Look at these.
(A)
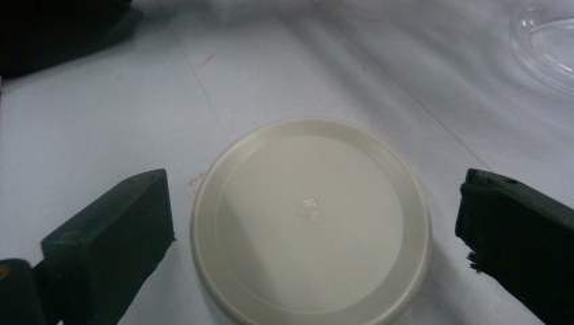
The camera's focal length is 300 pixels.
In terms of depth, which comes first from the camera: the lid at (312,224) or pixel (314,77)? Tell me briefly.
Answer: The lid at (312,224) is nearer the lens.
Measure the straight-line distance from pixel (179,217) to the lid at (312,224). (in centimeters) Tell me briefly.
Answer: I get 6 centimeters.
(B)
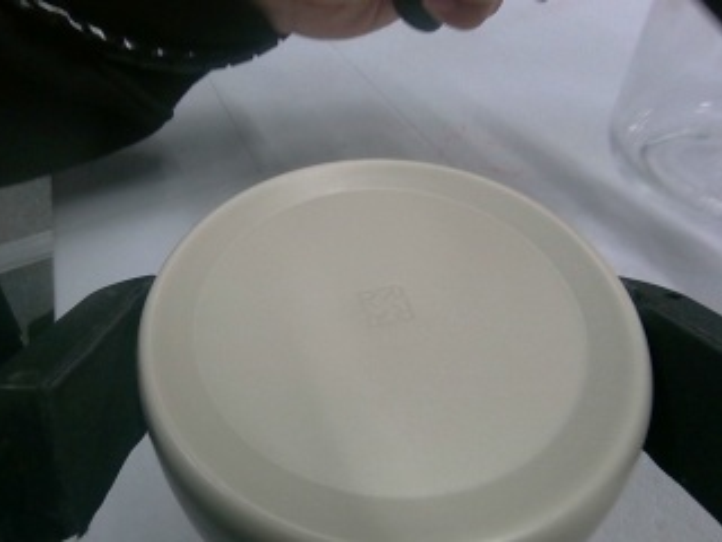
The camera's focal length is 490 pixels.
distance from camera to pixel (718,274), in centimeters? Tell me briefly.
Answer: 21 centimeters or so.
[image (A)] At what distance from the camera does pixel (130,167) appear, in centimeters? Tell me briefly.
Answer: Approximately 14 centimeters.
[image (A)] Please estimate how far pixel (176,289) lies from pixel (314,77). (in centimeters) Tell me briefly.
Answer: The distance is about 12 centimeters.
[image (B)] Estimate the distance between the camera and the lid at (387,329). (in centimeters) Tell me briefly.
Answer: The depth is 8 centimeters.
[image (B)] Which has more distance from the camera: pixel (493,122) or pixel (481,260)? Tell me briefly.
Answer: Pixel (493,122) is further.
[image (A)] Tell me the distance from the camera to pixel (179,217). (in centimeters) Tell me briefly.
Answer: Roughly 12 centimeters.
